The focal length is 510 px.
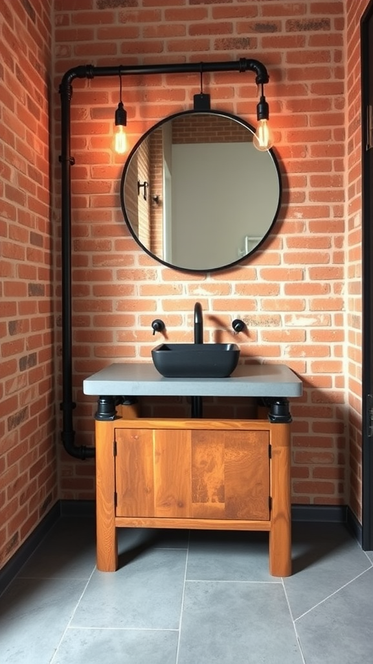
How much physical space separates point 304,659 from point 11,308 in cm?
163

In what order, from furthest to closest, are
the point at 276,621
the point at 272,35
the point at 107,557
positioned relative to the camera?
the point at 272,35, the point at 107,557, the point at 276,621

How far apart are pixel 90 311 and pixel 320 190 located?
1305 millimetres

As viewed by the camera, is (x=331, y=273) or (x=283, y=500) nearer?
(x=283, y=500)

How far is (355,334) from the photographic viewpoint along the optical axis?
7.89ft

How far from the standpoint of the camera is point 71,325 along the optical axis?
104 inches

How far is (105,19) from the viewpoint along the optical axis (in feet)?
8.54

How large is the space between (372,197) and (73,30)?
172cm

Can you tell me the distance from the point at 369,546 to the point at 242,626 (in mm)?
817

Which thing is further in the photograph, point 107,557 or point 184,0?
point 184,0

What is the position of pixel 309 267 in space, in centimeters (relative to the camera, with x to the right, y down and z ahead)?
(62, -32, 257)

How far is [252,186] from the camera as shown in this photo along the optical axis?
255 cm

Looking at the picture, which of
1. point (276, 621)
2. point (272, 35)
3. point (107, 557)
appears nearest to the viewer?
point (276, 621)

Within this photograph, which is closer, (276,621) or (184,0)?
(276,621)

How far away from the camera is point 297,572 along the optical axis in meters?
2.11

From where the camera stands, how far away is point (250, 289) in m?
2.59

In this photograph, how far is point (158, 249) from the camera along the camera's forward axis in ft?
8.50

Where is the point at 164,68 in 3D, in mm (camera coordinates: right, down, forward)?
(-109, -1281, 2502)

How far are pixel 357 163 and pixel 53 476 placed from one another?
2116 millimetres

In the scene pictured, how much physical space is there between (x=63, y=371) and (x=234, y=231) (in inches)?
44.1

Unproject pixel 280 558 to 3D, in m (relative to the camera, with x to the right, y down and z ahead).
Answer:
(0.38, 0.92, 2.08)

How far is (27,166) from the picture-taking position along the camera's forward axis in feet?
7.49

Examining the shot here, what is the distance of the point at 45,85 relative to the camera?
2.54 m
